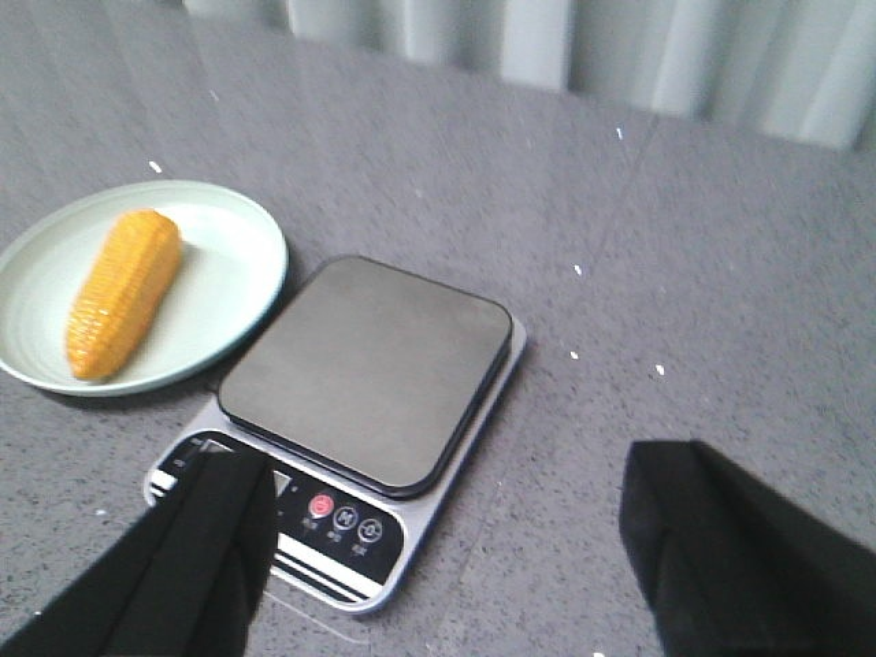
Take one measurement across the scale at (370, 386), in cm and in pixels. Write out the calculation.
Physical span ≈ 14.1 cm
Opposite edges: (241, 360), (453, 477)
Span in the image = √((453 − 241)² + (477 − 360)²) = 242 px
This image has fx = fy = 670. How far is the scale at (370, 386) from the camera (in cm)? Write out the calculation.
Distance = focal length × physical span / span in the image = 670 × 14.1 / 242 = 39.0 cm
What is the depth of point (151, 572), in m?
0.077
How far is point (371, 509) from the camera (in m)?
0.346
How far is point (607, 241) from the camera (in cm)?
51.6
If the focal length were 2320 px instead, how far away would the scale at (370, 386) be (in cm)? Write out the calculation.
Distance = focal length × physical span / span in the image = 2320 × 14.1 / 242 = 135.2 cm
